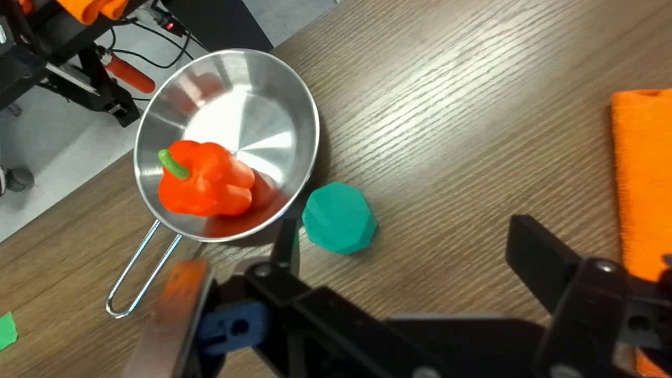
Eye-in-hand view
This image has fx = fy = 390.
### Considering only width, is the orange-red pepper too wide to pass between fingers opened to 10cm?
No

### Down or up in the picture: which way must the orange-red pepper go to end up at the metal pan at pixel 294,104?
Up

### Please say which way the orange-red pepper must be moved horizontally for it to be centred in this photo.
Right

